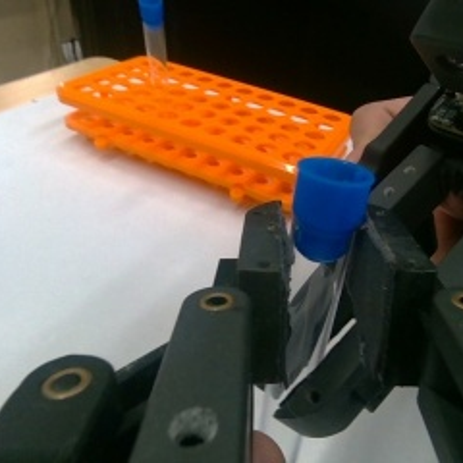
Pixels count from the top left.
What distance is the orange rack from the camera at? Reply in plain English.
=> Roughly 33 cm from the viewpoint.
